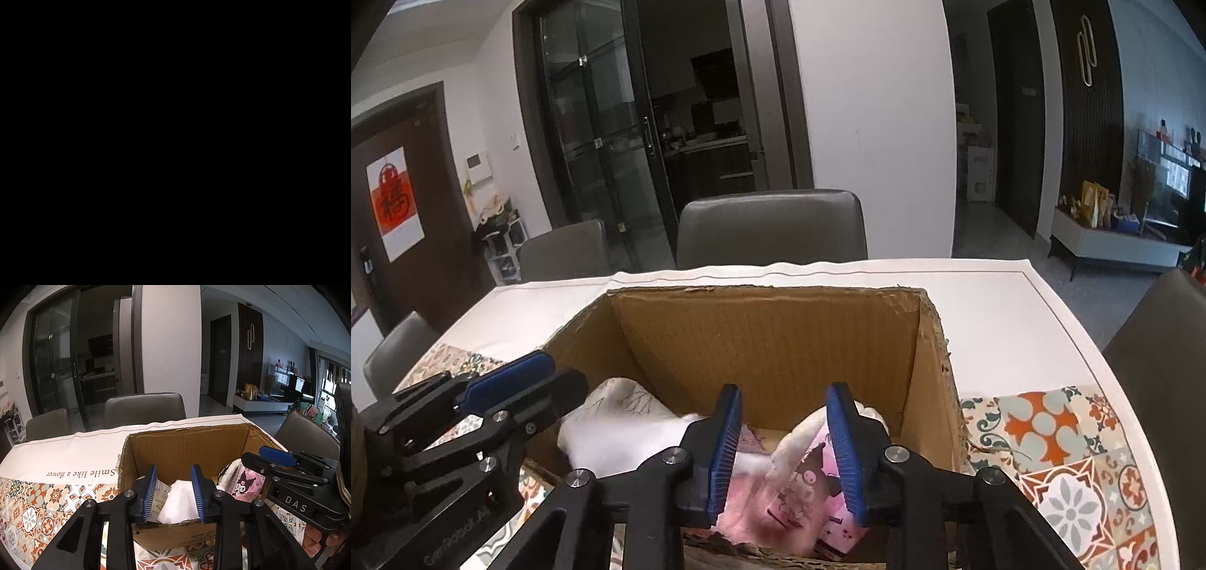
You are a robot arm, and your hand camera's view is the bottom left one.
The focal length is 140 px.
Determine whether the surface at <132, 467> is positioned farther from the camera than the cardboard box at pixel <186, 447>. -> No.
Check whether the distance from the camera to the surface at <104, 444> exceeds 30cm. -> Yes.
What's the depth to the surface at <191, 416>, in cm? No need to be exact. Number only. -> 153
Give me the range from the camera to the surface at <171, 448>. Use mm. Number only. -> 226
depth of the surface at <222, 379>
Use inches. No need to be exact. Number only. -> 105
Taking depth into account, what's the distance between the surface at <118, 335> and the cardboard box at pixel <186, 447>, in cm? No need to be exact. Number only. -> 149
